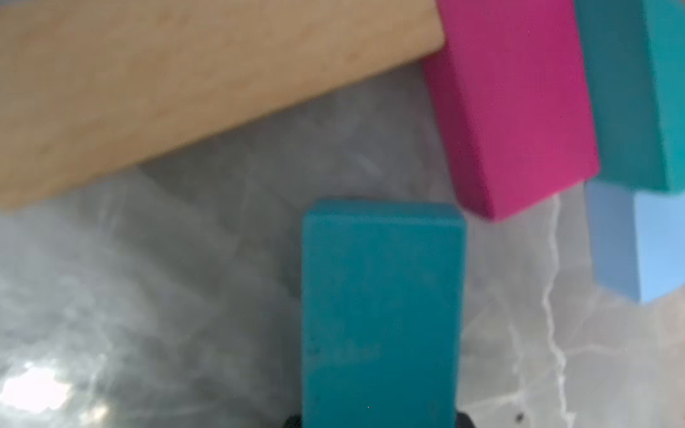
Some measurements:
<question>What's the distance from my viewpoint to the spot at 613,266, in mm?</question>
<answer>Roughly 100 millimeters</answer>
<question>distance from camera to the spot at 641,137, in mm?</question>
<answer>Roughly 76 millimeters</answer>
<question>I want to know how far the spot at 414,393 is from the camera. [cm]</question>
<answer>Roughly 7.6 centimeters</answer>
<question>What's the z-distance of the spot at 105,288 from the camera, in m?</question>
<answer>Roughly 0.082 meters</answer>
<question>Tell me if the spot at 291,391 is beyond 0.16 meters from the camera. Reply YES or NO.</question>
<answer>NO</answer>
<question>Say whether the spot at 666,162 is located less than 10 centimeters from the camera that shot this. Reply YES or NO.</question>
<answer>YES</answer>
